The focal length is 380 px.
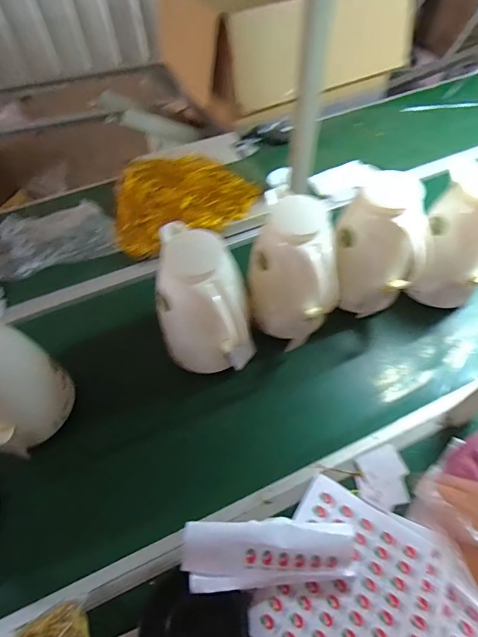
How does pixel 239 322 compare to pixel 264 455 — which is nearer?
pixel 239 322

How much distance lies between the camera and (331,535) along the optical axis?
520 mm

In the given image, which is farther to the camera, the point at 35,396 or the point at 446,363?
the point at 446,363

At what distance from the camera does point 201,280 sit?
1.787ft

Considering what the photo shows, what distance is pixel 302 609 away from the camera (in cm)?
51.5

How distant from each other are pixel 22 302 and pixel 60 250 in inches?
5.49

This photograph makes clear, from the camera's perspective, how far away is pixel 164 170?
937 millimetres

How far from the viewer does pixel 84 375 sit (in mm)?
668

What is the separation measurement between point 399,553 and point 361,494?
0.087 m

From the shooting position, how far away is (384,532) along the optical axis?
0.570 metres

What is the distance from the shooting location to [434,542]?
541 millimetres

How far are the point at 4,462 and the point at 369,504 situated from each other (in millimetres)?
584

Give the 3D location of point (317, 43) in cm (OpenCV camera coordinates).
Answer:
(13.0, -45.2, 62.8)

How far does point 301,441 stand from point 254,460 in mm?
94

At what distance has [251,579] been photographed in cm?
51.5

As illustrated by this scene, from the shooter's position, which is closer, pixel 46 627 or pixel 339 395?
pixel 46 627

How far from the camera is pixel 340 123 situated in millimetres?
1259

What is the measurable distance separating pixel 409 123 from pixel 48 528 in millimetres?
1423

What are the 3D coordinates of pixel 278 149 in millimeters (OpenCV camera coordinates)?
(115, -489, 1104)

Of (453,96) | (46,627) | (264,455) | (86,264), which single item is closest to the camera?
(46,627)

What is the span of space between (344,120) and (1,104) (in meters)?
2.080

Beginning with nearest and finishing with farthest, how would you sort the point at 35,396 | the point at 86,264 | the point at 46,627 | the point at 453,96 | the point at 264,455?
the point at 46,627 < the point at 35,396 < the point at 264,455 < the point at 86,264 < the point at 453,96

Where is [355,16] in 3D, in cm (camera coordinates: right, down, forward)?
(34.3, -88.6, 112.2)
